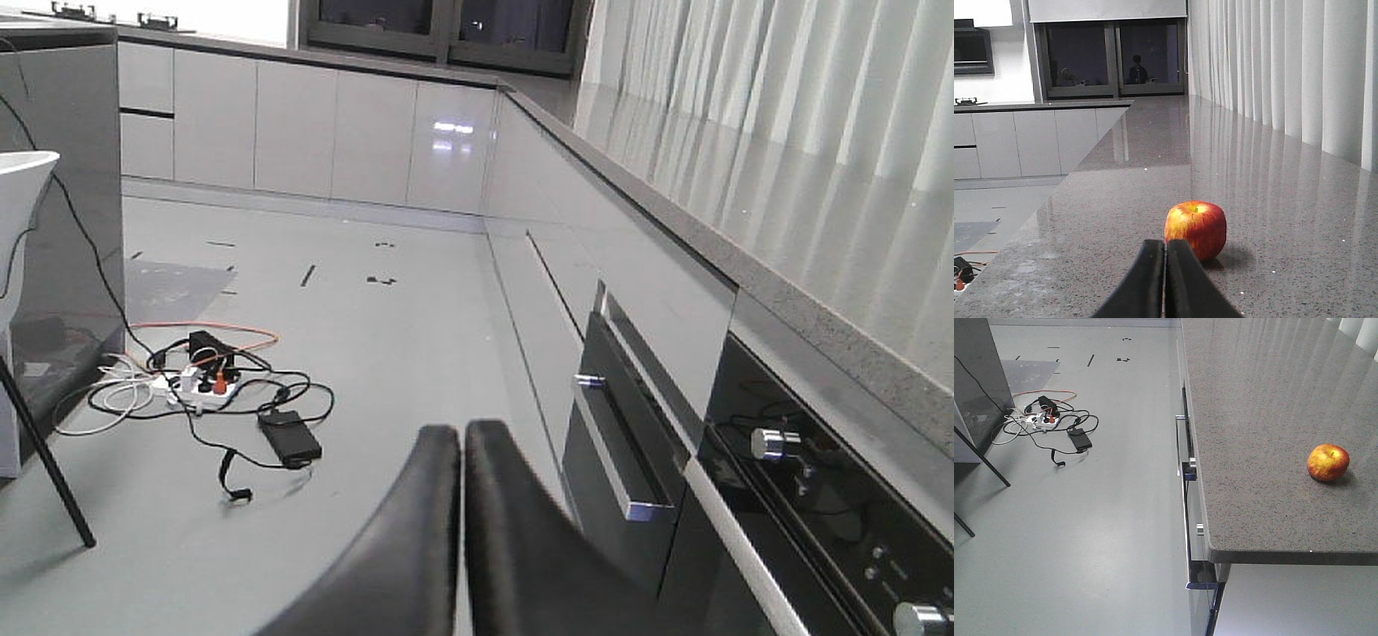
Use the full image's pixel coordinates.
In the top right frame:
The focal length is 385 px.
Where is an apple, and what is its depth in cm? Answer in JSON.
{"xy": [1196, 228], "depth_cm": 41.6}
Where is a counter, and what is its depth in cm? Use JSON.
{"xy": [1308, 269], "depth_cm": 42.1}
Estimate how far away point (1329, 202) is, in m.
0.632
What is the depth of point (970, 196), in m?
3.754
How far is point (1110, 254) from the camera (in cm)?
47.6
